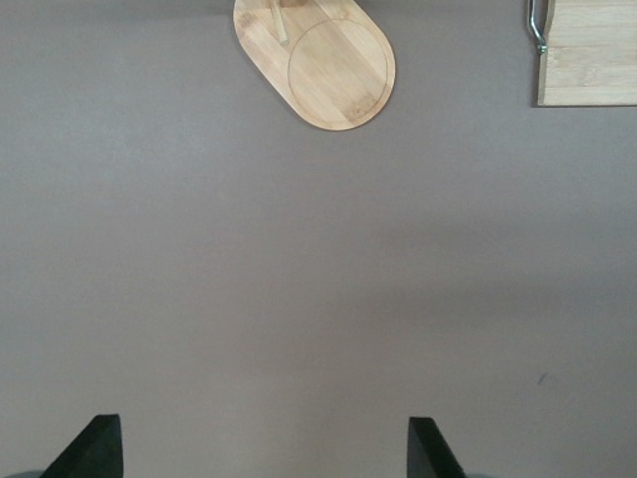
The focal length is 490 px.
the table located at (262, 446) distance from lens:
66.1 cm
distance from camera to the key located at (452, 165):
no key visible
